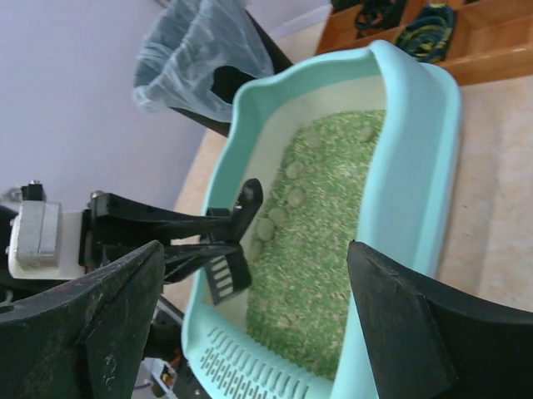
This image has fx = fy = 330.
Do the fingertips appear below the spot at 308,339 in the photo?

No.

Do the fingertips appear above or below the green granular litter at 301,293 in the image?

In the image, the fingertips are above the green granular litter at 301,293.

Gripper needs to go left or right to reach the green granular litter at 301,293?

Looks like right.

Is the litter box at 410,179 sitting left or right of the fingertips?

Right, as far as I can tell.

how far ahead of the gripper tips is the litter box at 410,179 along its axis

About 12.9 centimetres.

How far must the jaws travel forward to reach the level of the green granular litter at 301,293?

About 12.3 centimetres, forward only.

